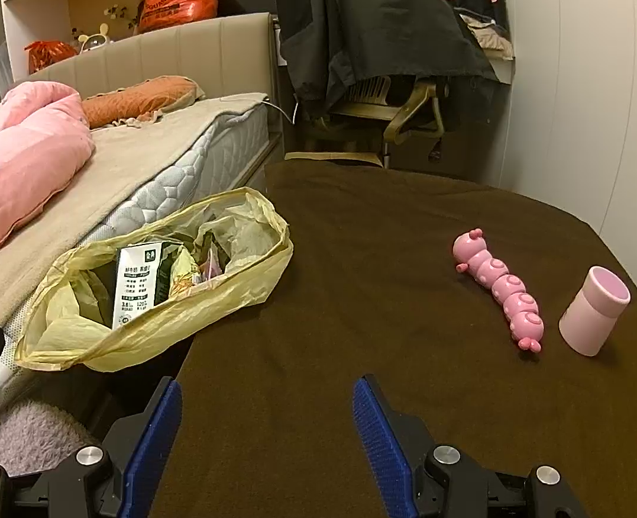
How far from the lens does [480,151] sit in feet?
5.362

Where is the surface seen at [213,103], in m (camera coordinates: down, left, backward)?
(-0.537, 0.341, -1.134)

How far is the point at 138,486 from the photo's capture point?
0.062 m

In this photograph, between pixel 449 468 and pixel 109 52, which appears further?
pixel 109 52

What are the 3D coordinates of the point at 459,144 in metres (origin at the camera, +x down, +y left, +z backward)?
(-0.561, -0.699, -1.637)

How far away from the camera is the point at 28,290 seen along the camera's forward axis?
0.995ft

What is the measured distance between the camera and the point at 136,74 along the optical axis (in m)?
1.260

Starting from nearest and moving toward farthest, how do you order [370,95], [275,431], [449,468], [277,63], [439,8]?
[449,468] < [275,431] < [439,8] < [370,95] < [277,63]

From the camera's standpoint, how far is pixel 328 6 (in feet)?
3.058

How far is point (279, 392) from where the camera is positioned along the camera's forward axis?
0.219 meters

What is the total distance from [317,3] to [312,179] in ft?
2.713

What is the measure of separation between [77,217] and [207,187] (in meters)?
0.363

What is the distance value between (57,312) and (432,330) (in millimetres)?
328

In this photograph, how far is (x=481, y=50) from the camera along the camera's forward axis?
938mm

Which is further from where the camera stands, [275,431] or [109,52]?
[109,52]

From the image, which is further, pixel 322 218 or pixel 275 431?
pixel 322 218

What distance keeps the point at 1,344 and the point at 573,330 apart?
41.9 centimetres

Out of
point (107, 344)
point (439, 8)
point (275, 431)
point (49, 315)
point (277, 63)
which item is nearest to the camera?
point (275, 431)

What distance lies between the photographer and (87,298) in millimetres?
343

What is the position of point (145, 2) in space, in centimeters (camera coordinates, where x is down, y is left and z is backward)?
(-116.7, 70.2, -118.7)

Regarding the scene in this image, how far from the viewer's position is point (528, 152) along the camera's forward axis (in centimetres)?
113.3

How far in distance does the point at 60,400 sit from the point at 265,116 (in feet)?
3.753

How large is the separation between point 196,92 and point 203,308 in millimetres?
1225
